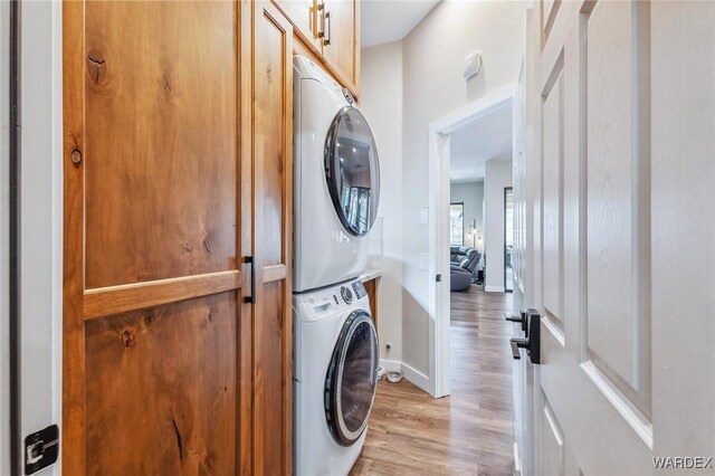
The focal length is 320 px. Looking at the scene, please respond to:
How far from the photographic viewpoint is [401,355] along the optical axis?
9.27 ft

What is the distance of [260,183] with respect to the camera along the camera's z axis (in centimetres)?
106

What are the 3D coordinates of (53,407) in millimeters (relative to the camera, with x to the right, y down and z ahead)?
(-435, 242, 462)

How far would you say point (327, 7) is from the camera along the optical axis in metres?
1.55

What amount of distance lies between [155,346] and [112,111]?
1.65 feet

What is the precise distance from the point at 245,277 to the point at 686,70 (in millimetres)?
986

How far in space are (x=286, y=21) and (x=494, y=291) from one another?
6832 millimetres

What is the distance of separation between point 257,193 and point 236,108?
0.26 metres

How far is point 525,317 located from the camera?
105 cm

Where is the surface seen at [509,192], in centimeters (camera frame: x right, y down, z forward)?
(325, -96, 689)

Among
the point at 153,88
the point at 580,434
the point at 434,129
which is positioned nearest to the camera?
the point at 580,434

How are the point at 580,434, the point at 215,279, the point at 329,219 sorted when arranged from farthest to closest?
1. the point at 329,219
2. the point at 215,279
3. the point at 580,434

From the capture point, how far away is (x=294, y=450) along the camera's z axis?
1300 millimetres

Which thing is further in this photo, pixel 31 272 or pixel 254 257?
pixel 254 257

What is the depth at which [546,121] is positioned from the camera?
0.86 m

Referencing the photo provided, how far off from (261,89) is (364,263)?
3.28ft

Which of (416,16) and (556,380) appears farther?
(416,16)

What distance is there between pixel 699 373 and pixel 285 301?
1112 millimetres

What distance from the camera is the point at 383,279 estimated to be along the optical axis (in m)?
2.88

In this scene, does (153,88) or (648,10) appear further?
(153,88)

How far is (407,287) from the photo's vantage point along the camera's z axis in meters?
2.76

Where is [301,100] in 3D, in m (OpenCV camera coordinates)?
(-0.23, -0.55, 1.30)

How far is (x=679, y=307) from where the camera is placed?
1.05 ft
